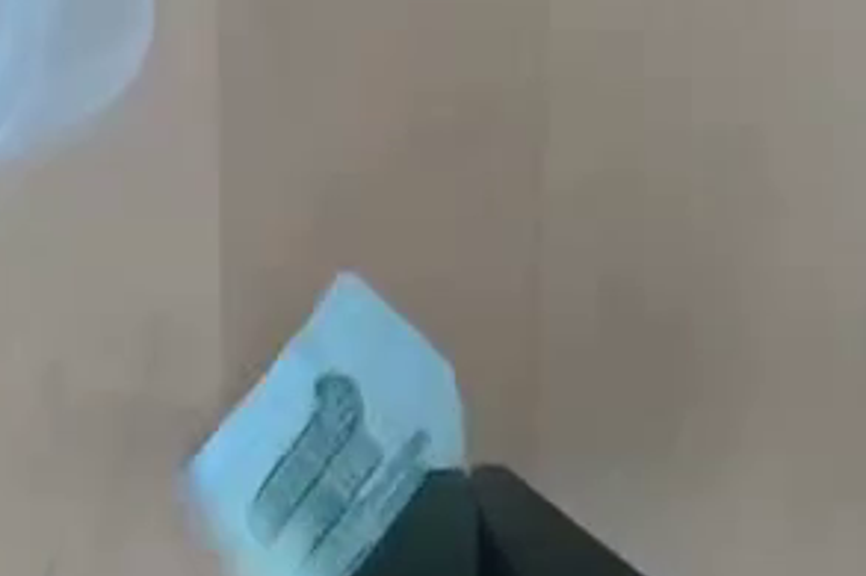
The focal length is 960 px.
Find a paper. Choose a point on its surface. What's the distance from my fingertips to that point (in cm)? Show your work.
Where the fingertips would meet: pixel (458, 536), depth ≈ 10.9 cm
Paper: pixel (311, 465), depth ≈ 15.6 cm
Ahead = object depth − fingertip depth = 15.6 − 10.9 = 4.7 cm
Right of the fingertips ≈ -1.9 cm
Down from the fingertips ≈ -0.4 cm
Total distance = √(ahead² + right² + down²) = √(4.7² + (-1.9)² + (-0.4)²) = 5.1 cm
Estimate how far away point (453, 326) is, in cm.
14.8
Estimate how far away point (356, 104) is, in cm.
14.3
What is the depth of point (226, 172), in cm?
14.9
